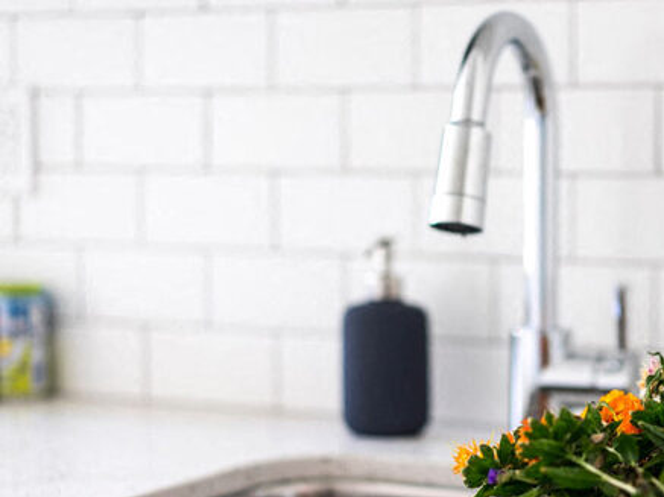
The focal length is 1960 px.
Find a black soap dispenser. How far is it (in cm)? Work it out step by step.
Location: (385, 357)
Edge pixels: (382, 239), (388, 433)
Apparent span = √((388 − 382)² + (433 − 239)²) = 194 px
Actual span ≈ 17.8 cm
Distance = focal length × actual span ÷ apparent span = 1960 × 17.8 ÷ 194 = 179.8 cm
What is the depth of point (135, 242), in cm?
202.0
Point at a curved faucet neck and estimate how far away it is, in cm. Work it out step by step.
Location: (534, 146)
Edge pixels: (497, 15), (552, 329)
Apparent span = √((552 − 497)² + (329 − 15)²) = 319 px
Actual span ≈ 28.0 cm
Distance = focal length × actual span ÷ apparent span = 1960 × 28.0 ÷ 319 = 172.0 cm
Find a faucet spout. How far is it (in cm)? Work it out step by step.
Location: (537, 189)
Edge pixels: (488, 18), (534, 414)
Apparent span = √((534 − 488)² + (414 − 18)²) = 399 px
Actual span ≈ 34.7 cm
Distance = focal length × actual span ÷ apparent span = 1960 × 34.7 ÷ 399 = 170.5 cm
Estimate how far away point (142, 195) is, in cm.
201.5
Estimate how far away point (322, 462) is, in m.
1.752
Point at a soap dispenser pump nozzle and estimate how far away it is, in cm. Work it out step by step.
Location: (382, 271)
Edge pixels: (379, 239), (386, 300)
Apparent span = √((386 − 379)² + (300 − 239)²) = 61 px
Actual span ≈ 5.6 cm
Distance = focal length × actual span ÷ apparent span = 1960 × 5.6 ÷ 61 = 179.9 cm
